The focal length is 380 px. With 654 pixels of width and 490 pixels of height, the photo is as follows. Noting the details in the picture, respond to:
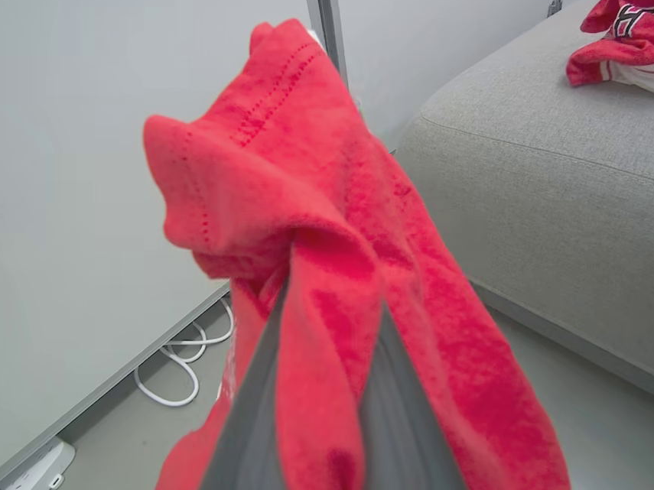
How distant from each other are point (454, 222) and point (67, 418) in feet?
2.07

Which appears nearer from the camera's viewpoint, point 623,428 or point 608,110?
point 608,110

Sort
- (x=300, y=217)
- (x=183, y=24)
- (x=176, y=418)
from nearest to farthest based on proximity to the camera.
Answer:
(x=300, y=217) → (x=183, y=24) → (x=176, y=418)

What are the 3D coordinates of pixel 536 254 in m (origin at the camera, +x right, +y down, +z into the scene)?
(0.243, 0.011, 0.426)

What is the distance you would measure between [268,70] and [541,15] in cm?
150.2

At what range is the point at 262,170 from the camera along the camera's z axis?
0.296 ft

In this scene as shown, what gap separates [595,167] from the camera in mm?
351

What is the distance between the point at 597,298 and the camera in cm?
39.8

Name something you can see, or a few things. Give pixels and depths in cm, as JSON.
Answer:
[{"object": "red cloth", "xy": [325, 264], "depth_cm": 8.4}, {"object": "grey seat", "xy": [615, 209], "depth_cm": 34.2}]

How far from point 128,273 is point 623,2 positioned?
2.302 ft

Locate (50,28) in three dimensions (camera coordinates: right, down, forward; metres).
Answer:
(-0.291, -0.227, 0.375)

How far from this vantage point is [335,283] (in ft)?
0.26

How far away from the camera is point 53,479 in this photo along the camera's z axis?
1.854 ft

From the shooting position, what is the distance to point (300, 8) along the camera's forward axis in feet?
1.89

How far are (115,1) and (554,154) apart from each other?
51.2 cm

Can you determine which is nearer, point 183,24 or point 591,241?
point 591,241

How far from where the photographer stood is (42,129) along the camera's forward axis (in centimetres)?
40.8

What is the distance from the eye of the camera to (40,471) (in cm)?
55.6
